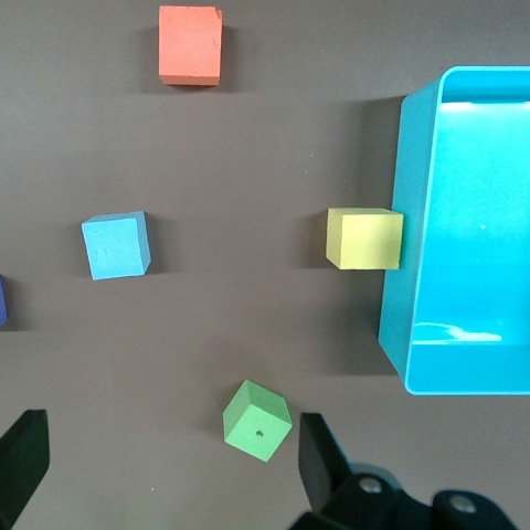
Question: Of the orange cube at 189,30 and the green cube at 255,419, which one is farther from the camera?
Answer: Probably the green cube.

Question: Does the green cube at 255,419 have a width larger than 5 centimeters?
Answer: yes

